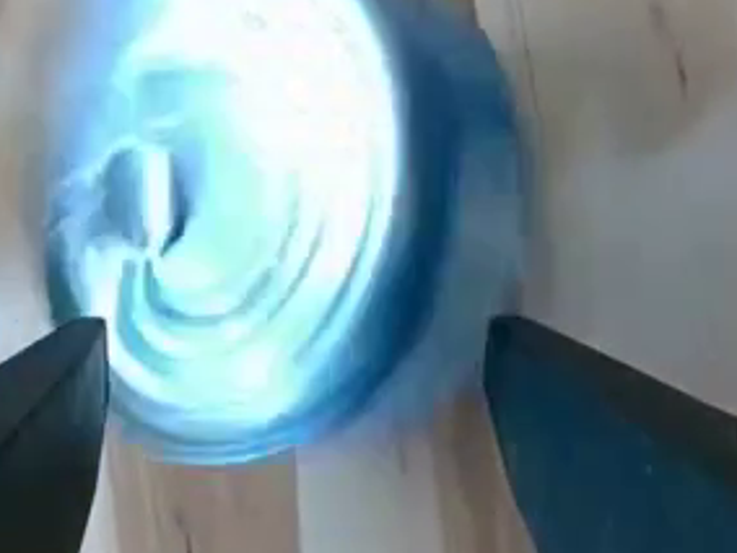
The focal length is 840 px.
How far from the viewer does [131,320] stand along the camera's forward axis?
0.418ft

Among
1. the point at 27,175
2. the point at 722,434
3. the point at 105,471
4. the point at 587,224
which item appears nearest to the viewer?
the point at 722,434

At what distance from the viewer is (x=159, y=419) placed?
12.5 centimetres

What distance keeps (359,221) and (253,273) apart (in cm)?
1.8

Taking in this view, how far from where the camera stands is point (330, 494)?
156 millimetres

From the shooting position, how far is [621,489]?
8.3 centimetres

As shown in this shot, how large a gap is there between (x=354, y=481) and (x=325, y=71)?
75 mm

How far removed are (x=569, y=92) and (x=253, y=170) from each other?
6.5 centimetres

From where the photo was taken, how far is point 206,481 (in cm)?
16.4

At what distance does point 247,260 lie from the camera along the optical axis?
122mm

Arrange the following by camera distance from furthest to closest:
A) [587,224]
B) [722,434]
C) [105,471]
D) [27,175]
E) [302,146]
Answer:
1. [27,175]
2. [105,471]
3. [587,224]
4. [302,146]
5. [722,434]

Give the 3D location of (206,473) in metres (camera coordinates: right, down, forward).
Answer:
(-0.032, 0.038, 0.165)

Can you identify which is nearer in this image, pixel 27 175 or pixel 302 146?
pixel 302 146

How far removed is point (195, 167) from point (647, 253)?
0.248 ft

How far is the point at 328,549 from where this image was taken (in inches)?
6.06

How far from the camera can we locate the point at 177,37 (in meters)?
0.129

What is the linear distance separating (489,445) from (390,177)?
5.6cm

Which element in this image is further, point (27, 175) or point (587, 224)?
point (27, 175)

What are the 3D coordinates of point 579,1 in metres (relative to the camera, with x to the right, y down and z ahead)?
(0.038, -0.051, 0.160)

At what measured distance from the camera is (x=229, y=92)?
4.94 inches

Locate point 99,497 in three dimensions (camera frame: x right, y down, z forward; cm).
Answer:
(-5.6, 4.6, 17.1)

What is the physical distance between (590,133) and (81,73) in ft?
0.293

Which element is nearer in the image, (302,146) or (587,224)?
(302,146)
